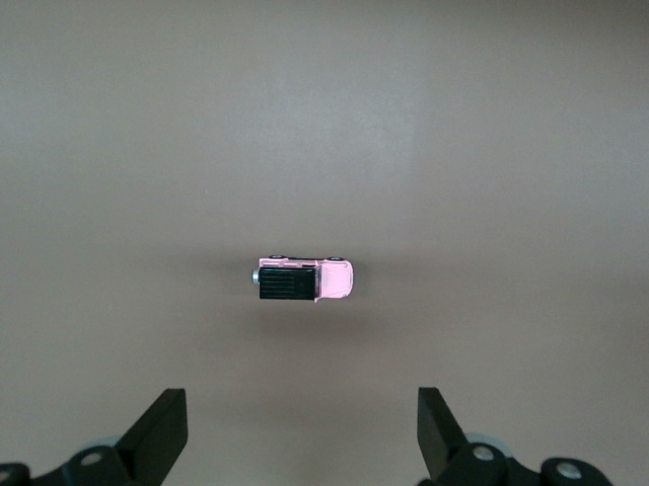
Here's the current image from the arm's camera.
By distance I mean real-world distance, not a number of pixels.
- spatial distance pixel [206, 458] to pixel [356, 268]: 0.37 m
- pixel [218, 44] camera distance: 0.50 m
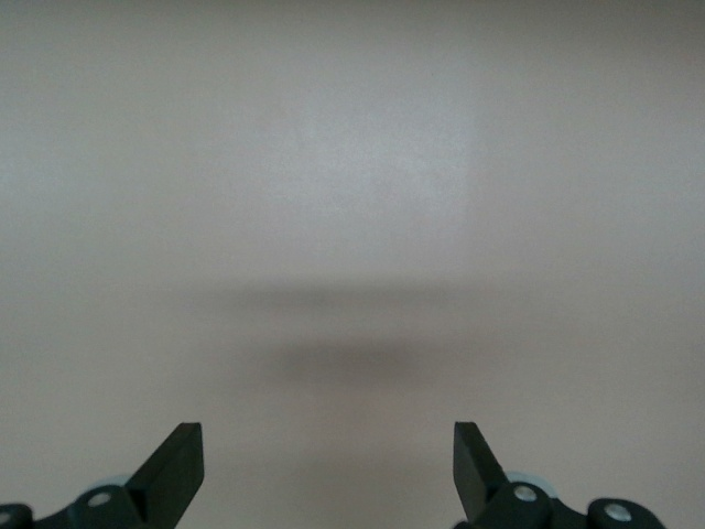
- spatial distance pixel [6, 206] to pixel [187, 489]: 0.53 m
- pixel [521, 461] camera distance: 0.52 m
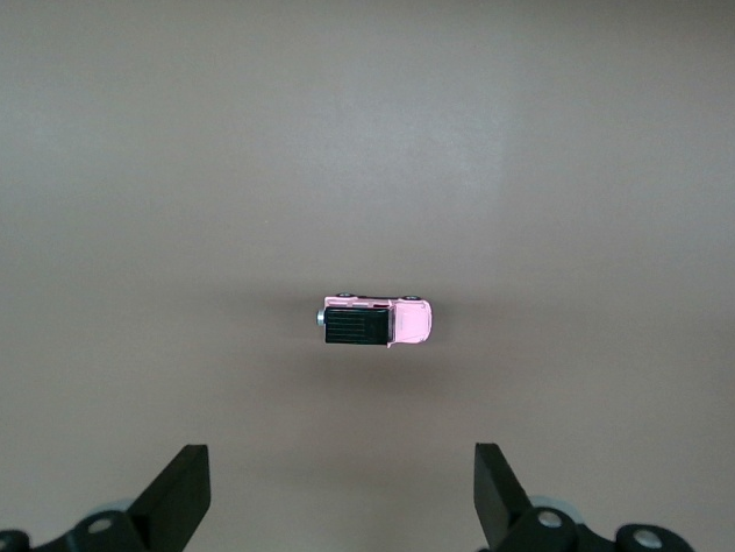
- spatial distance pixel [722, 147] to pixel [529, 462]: 0.43 m
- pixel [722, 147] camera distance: 0.50 m
